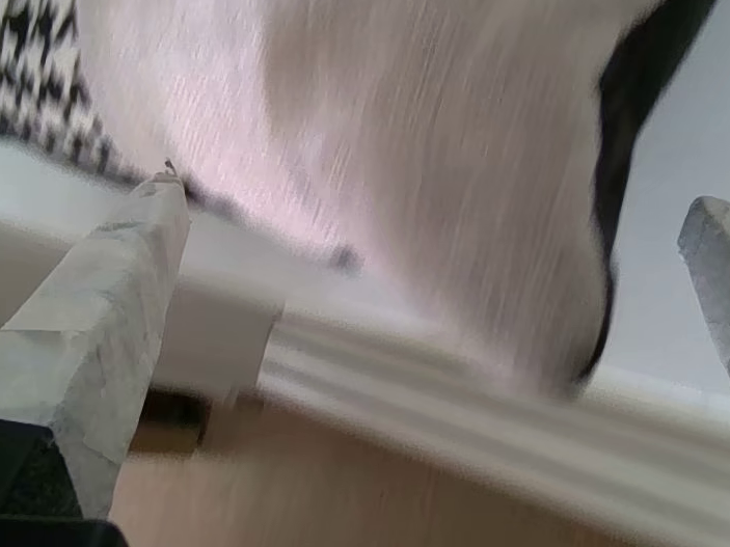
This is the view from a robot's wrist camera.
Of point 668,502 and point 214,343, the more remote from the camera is point 214,343.
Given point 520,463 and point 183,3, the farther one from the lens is point 520,463.
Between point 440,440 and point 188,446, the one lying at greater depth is point 188,446.
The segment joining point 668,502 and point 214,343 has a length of 48.3 cm.
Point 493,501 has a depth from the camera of 69.7 cm.
